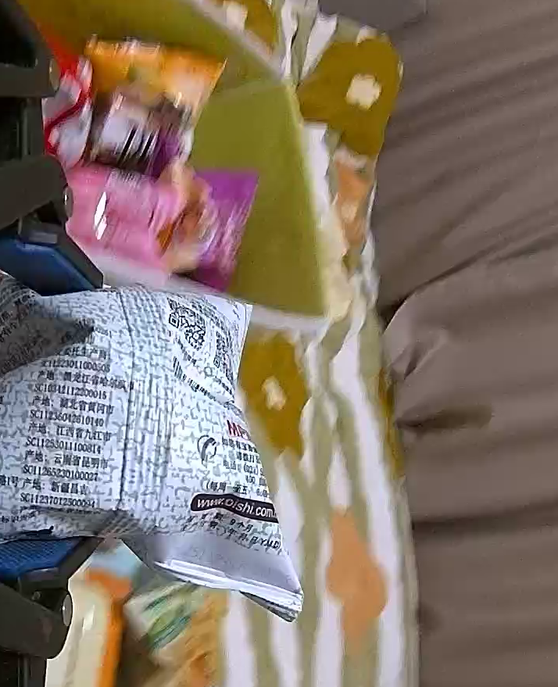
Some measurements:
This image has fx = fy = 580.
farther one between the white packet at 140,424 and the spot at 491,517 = spot at 491,517
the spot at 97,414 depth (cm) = 11
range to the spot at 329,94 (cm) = 124
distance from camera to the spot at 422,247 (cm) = 158
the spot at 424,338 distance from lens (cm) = 146
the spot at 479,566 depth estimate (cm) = 137
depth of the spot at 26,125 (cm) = 9
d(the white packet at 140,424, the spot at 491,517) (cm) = 148
